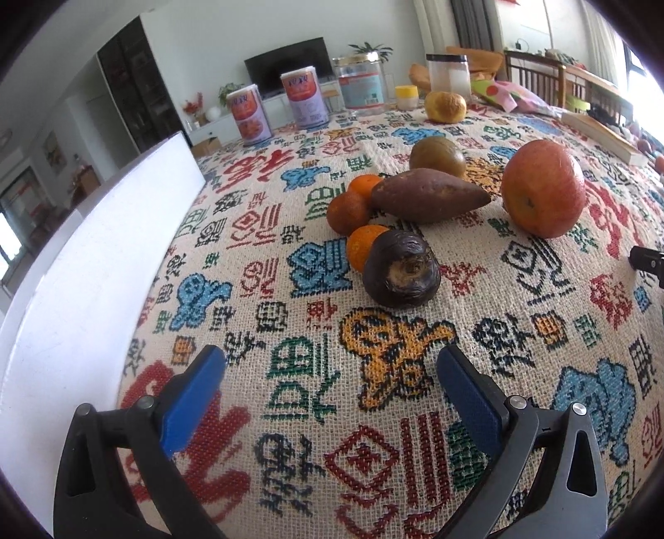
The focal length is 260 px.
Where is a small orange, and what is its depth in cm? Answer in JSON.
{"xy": [358, 246], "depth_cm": 14.9}
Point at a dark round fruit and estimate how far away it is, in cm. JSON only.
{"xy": [402, 274], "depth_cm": 12.2}
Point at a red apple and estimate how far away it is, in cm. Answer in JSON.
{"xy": [543, 202], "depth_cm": 11.2}
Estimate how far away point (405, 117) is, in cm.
37.2
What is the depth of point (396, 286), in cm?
12.1
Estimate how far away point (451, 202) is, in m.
0.152
